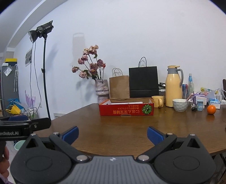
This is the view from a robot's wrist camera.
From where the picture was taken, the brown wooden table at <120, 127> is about 45.0 centimeters away.
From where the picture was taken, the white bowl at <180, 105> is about 54.4 centimeters away.
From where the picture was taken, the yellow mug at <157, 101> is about 71.5 centimeters away.
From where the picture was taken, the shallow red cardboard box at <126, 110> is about 59.8 centimeters away.
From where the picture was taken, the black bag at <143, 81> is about 85.4 centimeters away.
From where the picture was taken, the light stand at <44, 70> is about 92.5 centimeters away.
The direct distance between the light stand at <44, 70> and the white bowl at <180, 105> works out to 127.5 centimeters.
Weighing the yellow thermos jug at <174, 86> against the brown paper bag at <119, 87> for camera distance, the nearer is the yellow thermos jug.
